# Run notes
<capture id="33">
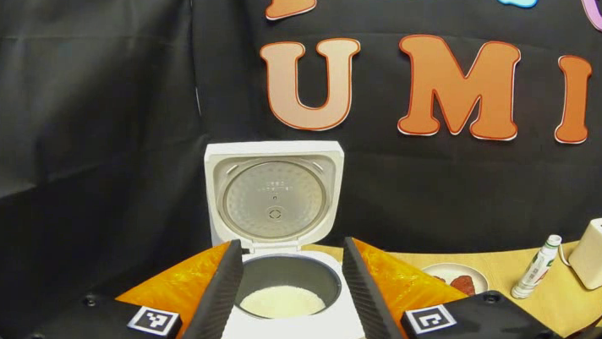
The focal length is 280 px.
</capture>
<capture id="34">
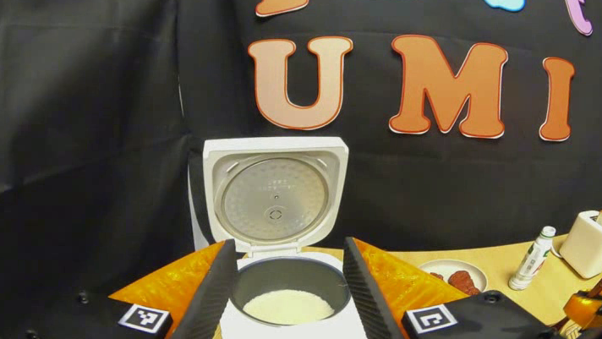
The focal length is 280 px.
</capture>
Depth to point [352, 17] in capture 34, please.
65.4 cm
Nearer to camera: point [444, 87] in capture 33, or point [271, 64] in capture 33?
point [444, 87] in capture 33
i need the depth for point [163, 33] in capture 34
75.3 cm
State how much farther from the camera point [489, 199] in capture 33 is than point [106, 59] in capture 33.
9.7 cm
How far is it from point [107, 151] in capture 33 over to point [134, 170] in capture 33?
12.7 cm
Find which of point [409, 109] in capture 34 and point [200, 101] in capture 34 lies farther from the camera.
point [200, 101] in capture 34
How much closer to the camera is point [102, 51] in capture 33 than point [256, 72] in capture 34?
28.2 cm
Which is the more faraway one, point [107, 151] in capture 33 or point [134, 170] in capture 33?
point [134, 170] in capture 33
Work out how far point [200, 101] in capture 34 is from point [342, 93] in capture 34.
52.2 cm
